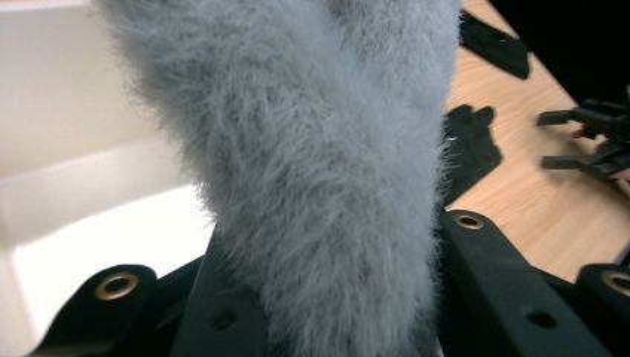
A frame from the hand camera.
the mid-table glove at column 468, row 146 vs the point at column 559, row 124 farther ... point at column 559, row 124
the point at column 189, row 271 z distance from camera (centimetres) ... 7
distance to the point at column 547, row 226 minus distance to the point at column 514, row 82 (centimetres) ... -13
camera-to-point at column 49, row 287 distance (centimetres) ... 24
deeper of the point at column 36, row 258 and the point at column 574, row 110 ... point at column 574, row 110
